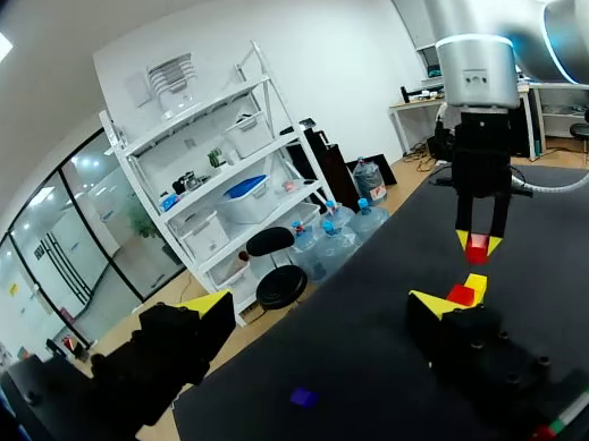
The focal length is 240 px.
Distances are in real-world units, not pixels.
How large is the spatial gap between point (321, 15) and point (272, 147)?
1736mm

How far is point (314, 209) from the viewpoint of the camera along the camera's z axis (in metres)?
1.885

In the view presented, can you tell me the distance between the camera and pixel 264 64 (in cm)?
136.1

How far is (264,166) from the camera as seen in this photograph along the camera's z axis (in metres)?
2.001

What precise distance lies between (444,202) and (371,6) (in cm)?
306.7

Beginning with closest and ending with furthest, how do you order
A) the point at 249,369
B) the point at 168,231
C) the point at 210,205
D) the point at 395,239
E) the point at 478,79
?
the point at 478,79 → the point at 249,369 → the point at 395,239 → the point at 168,231 → the point at 210,205

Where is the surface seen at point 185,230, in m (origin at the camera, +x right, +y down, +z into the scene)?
(-0.711, 0.073, 1.445)

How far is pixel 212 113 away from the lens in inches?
67.81

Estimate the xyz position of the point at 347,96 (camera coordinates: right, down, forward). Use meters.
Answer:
(0.537, -1.293, 2.217)

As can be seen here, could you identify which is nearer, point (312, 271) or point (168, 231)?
point (168, 231)

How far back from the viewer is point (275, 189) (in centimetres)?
204.7

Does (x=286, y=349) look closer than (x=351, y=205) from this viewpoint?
Yes

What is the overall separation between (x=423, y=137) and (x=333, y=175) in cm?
183.6

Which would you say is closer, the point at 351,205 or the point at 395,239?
the point at 395,239

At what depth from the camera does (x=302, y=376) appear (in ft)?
1.232

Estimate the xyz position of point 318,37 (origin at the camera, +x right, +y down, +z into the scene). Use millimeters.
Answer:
(193, -1845, 1899)

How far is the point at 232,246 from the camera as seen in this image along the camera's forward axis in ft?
5.008

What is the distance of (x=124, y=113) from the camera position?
53.85 inches

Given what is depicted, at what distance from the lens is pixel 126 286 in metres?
2.640

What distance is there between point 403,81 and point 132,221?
398.3 cm

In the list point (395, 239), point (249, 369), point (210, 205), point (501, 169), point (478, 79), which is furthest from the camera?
point (210, 205)

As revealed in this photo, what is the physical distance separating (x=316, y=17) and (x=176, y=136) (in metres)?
1.843

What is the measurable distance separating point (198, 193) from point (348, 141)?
65.25 inches
